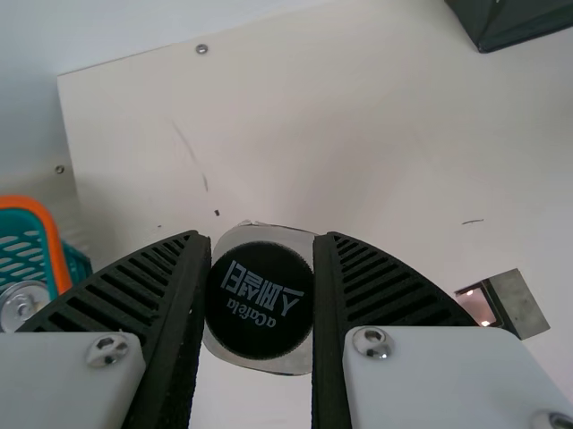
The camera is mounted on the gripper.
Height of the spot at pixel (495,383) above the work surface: 10.5 inches
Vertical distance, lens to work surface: 13.1 inches
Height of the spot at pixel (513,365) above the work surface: 10.4 inches
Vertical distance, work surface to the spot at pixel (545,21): 0.9 inches
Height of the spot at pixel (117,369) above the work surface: 10.4 inches
